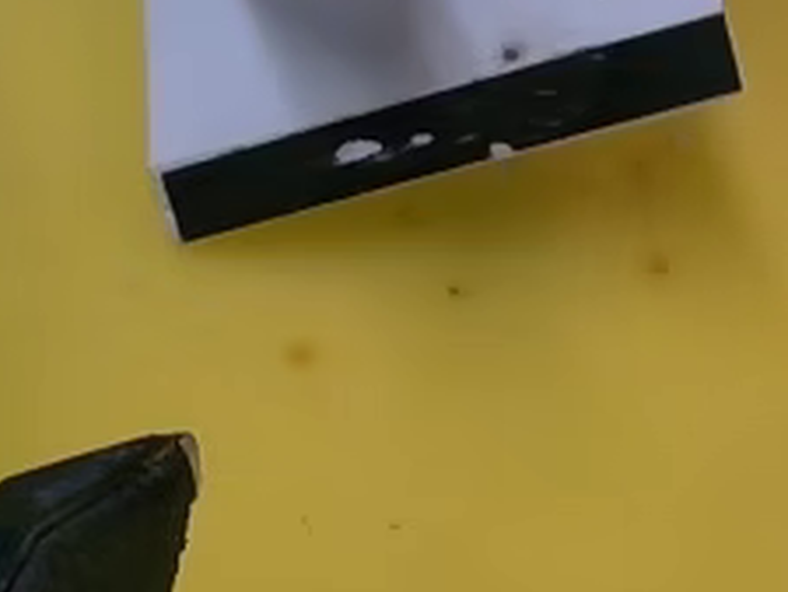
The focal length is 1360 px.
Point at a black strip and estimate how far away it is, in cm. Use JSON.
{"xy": [670, 68], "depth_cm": 18.7}
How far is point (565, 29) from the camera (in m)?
0.187
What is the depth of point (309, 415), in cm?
18.8
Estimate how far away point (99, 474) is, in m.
0.087
